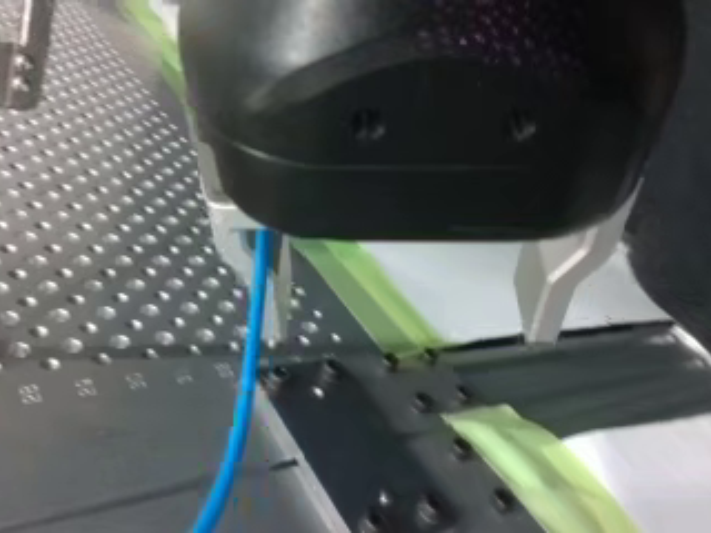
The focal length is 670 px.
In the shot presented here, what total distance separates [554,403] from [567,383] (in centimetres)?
3.0

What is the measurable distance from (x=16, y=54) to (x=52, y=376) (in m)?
0.123

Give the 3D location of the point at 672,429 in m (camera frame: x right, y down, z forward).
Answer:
(0.190, 0.098, 0.404)

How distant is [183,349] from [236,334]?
0.032 metres

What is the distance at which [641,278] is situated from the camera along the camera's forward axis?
0.626 meters

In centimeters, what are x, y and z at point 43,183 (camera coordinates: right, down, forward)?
(-17.3, -4.6, 37.7)

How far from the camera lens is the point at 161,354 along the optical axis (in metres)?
0.295

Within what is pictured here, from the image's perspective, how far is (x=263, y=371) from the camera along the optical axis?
0.303 m

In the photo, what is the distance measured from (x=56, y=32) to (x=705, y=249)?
0.573 metres

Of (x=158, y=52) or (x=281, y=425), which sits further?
(x=158, y=52)

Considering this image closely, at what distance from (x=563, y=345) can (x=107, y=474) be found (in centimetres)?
31.7

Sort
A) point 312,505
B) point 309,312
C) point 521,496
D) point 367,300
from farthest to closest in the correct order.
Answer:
point 367,300 → point 309,312 → point 521,496 → point 312,505

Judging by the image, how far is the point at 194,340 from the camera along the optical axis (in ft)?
1.018

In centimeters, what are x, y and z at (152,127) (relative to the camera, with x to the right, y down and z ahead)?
(-14.7, -10.0, 49.2)

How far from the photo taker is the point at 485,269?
50.6 cm

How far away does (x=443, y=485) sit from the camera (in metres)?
0.290

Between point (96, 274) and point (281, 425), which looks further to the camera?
point (96, 274)

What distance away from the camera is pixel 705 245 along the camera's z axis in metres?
0.560

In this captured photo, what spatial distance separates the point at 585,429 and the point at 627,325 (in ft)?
0.574

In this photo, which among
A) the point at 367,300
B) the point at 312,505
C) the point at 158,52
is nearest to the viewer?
the point at 312,505

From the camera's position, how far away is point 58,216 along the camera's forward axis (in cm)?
35.8

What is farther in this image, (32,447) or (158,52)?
(158,52)

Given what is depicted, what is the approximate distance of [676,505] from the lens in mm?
339
